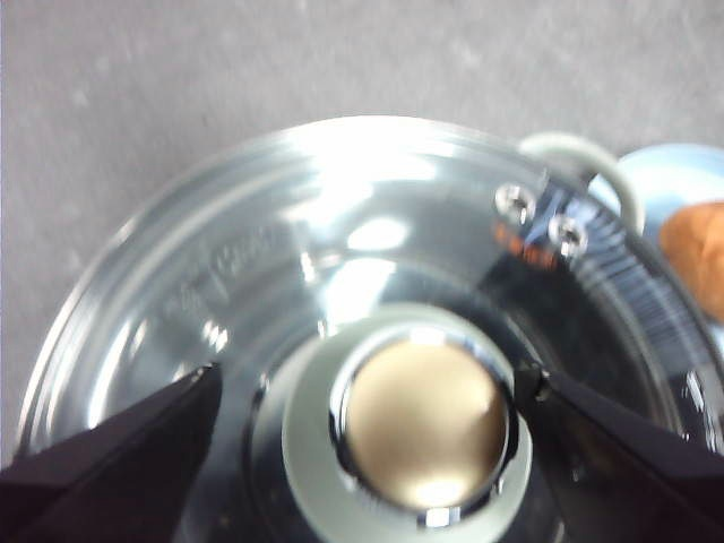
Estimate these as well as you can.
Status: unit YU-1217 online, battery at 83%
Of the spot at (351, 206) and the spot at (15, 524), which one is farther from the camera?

The spot at (351, 206)

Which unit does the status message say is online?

The unit that is online is YU-1217.

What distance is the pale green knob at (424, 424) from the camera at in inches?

4.9 inches

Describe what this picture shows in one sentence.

A shiny metal pot lid with a round pale green and gold knob is seen from above, between two dark gripper fingers, with part of a light blue dish holding something orange-brown beside it on a grey surface.

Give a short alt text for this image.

Shiny pot lid seen from above

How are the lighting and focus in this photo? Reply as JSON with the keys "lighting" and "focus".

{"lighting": "bright, with strong reflections on the metal", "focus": "soft and somewhat blurry"}

